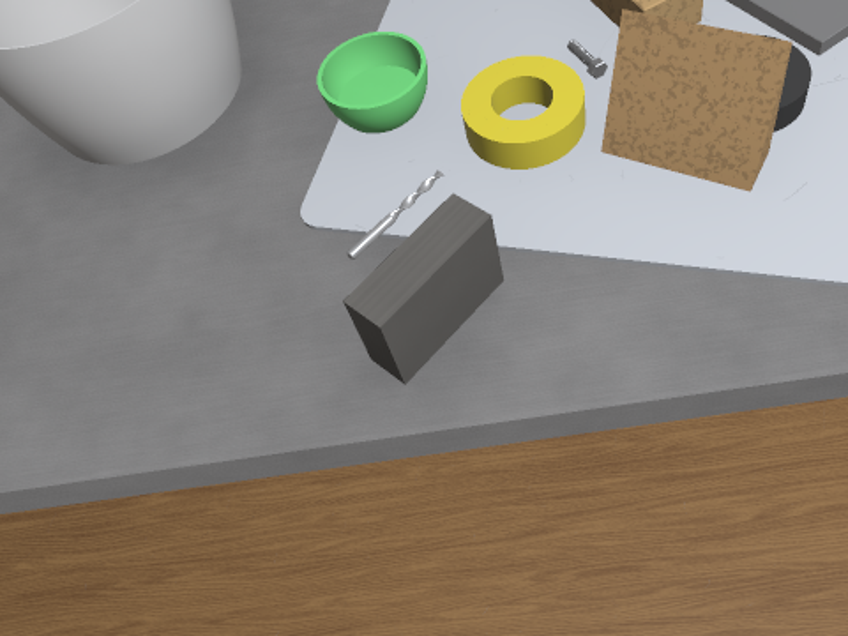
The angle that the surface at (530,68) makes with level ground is 2°.
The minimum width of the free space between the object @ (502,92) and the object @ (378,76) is 2 cm.
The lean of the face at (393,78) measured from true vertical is 90°.
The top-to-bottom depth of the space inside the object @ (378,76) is 2 cm.
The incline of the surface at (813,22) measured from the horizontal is 0°.
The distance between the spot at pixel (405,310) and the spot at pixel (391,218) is 9 cm.
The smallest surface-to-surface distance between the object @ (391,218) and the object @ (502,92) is 2 cm.
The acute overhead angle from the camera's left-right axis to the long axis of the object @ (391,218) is 46°.
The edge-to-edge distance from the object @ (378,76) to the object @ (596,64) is 8 cm.
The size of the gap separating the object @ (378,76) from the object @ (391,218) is 4 cm.
